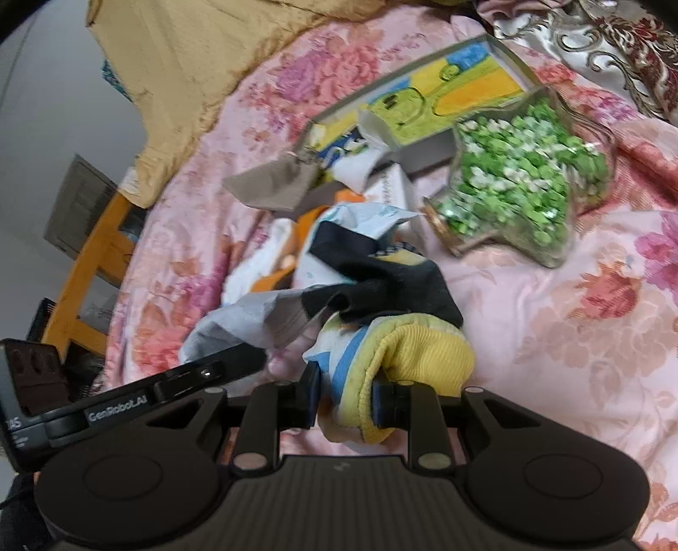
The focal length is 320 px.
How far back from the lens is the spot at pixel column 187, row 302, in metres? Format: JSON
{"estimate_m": 0.404}
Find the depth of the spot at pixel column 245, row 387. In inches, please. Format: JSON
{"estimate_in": 7.1}
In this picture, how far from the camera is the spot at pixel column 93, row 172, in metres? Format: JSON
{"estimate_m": 1.158}
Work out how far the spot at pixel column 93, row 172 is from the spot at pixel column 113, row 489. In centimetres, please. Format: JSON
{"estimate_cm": 182.3}
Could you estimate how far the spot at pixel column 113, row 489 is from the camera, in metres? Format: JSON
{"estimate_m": 0.036}
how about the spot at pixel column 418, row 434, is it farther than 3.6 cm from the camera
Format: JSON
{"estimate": true}
